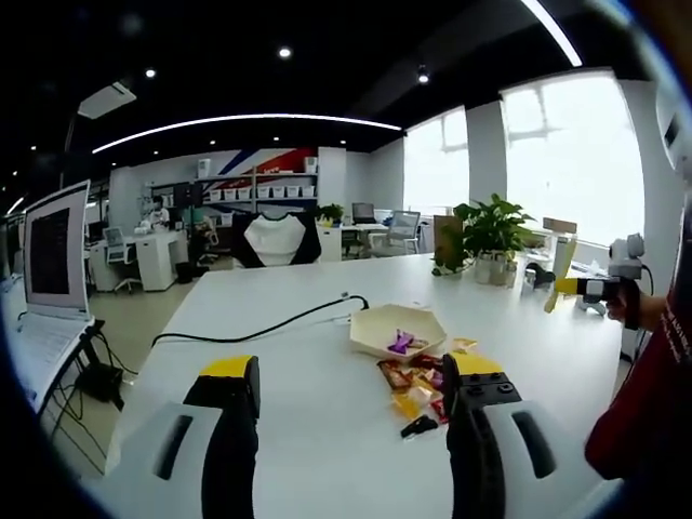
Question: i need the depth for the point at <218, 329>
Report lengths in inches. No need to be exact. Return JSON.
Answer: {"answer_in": 18}

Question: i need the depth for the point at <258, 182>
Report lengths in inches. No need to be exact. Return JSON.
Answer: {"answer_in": 176}

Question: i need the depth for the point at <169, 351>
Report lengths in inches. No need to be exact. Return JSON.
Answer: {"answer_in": 13}

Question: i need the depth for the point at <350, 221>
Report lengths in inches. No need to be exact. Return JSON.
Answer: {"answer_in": 132}

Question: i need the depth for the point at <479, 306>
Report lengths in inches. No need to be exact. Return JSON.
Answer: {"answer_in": 24}

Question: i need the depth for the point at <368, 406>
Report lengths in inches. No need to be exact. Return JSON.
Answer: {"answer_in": 11}

